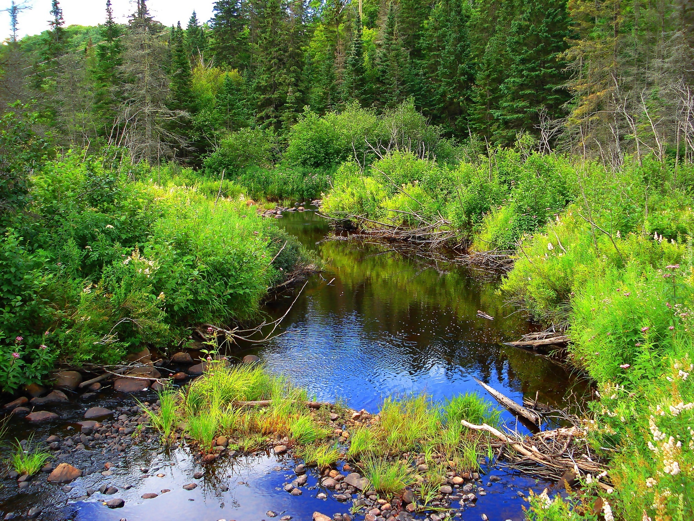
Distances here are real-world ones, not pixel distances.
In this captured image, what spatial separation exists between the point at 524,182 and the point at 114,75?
40983mm

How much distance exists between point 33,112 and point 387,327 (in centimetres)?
763

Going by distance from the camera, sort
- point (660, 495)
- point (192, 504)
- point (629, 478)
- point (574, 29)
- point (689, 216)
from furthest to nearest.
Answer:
point (574, 29), point (689, 216), point (192, 504), point (629, 478), point (660, 495)

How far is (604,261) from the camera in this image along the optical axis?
8359 mm

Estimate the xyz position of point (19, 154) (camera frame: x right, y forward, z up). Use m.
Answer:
(-4.62, 6.74, 1.50)

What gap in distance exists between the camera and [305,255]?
14711mm

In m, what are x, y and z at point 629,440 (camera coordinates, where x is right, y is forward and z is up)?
(2.72, 4.59, -1.74)

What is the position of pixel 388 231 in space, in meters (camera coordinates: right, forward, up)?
(1.82, 20.72, 1.27)

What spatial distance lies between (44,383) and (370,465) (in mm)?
4711

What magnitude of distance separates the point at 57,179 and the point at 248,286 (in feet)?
12.8

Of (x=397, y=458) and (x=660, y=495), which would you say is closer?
(x=660, y=495)

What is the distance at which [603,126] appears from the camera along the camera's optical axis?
31.0 meters

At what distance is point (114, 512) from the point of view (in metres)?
4.61

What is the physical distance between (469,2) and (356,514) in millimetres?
72924

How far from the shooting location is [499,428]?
6262 millimetres

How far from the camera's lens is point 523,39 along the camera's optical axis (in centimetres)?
4350

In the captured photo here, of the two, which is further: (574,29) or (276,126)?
(276,126)

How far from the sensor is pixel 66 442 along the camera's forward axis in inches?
219

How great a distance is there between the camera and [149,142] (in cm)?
3172

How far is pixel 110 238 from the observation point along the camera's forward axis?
338 inches

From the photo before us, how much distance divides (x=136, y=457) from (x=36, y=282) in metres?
2.70

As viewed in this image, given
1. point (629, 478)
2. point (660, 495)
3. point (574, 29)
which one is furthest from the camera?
point (574, 29)

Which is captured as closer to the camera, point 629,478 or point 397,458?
point 629,478
